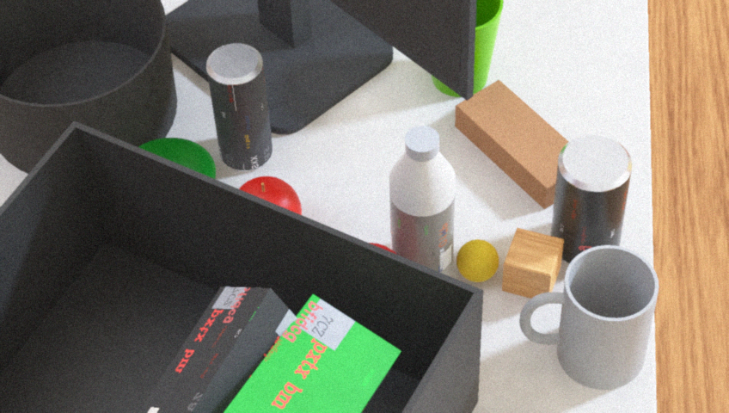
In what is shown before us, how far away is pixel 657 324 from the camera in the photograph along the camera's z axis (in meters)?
2.397

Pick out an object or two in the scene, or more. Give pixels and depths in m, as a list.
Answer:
- mug [596, 337]: 1.367 m
- can [240, 106]: 1.516 m

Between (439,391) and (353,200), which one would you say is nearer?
(439,391)

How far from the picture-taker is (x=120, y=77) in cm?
167.5

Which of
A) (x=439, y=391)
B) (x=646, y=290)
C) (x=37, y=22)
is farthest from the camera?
(x=37, y=22)

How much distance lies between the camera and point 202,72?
166.9 cm

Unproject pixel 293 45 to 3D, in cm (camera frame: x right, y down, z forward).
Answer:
(-7.4, -16.8, 168.1)

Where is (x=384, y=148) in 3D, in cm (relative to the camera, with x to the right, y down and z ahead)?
(2.0, -5.8, 160.9)

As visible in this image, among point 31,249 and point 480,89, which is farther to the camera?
point 480,89

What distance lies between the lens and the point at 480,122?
1583 mm

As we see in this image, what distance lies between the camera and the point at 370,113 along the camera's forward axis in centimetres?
163.9

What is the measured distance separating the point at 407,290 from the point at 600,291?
0.205m

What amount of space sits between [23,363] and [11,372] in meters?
0.013

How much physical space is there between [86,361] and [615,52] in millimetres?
637

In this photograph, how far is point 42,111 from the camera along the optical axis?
4.948ft

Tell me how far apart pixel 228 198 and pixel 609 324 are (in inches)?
13.35

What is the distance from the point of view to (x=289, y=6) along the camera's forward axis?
1638 millimetres

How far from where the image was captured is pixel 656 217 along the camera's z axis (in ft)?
8.276
